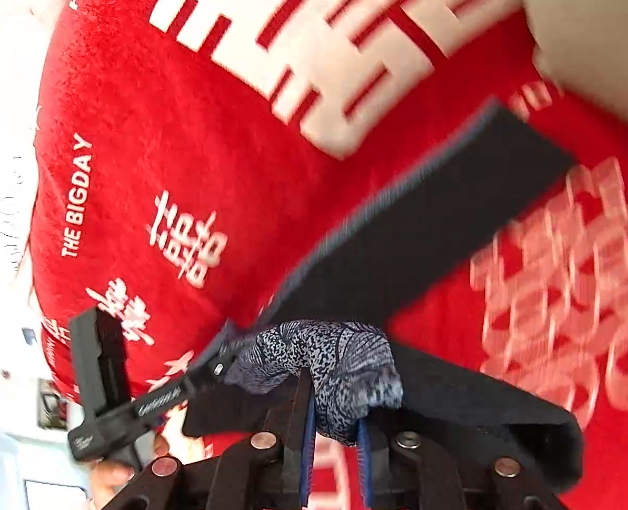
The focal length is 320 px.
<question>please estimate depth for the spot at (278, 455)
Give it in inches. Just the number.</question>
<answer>2.8</answer>
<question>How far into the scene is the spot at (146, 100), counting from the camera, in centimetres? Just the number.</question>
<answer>35.3</answer>
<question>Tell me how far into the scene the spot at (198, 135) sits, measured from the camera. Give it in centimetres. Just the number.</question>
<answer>38.0</answer>
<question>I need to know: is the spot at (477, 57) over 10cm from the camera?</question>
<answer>yes</answer>
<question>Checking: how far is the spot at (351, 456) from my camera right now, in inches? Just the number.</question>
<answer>11.6</answer>
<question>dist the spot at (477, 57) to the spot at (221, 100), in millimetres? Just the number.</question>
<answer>296</answer>
